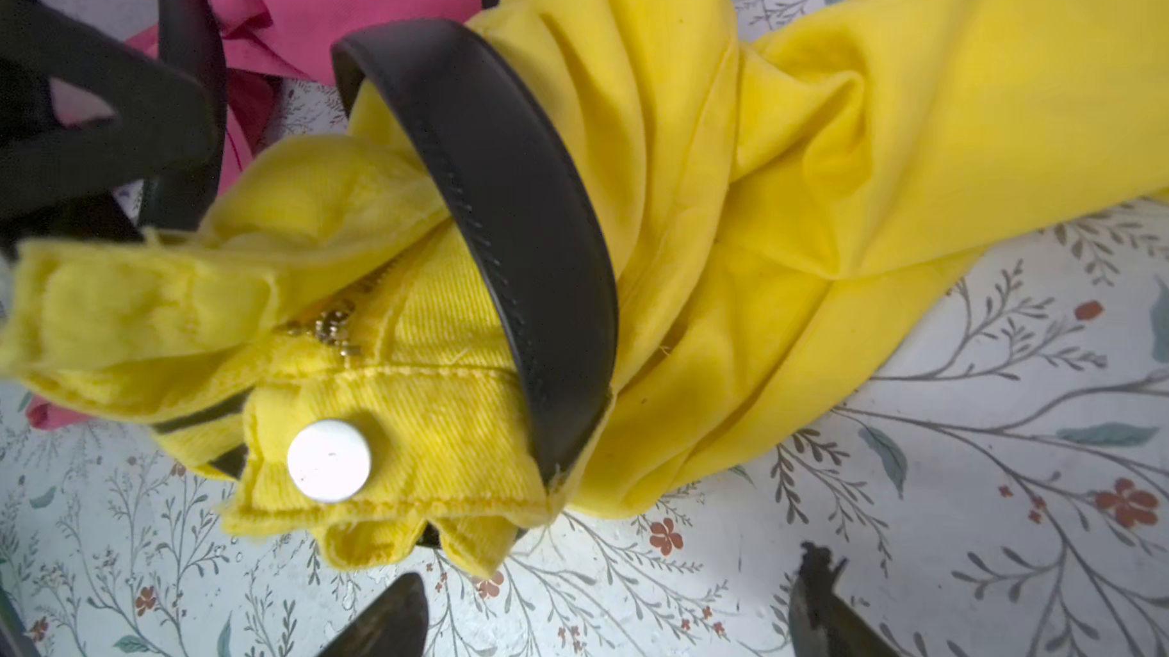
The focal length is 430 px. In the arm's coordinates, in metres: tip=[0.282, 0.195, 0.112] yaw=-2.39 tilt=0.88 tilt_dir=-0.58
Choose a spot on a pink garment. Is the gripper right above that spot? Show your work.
Pink garment: pixel (284, 22)
Spot straight below the gripper: (679, 574)
Error right in the image ~ -0.250 m
Error up in the image ~ 0.328 m
Image right, in the arm's axes = (cos(yaw), sin(yaw)) = (cos(-2.39), sin(-2.39)) = (-0.731, -0.683)
Image up, in the arm's axes = (-sin(yaw), cos(yaw)) = (0.683, -0.731)
Move = error right * image right + error up * image up = -0.250 * (-0.731, -0.683) + 0.328 * (0.683, -0.731) = (0.407, -0.069) m
New position = tip + move = (0.282, 0.195) + (0.407, -0.069) = (0.689, 0.126) m
Distance to move = sqrt(0.407**2 + (-0.069)**2) = 0.413 m
Lined up (within 0.02 m)? 0.413 >= 0.02, so no
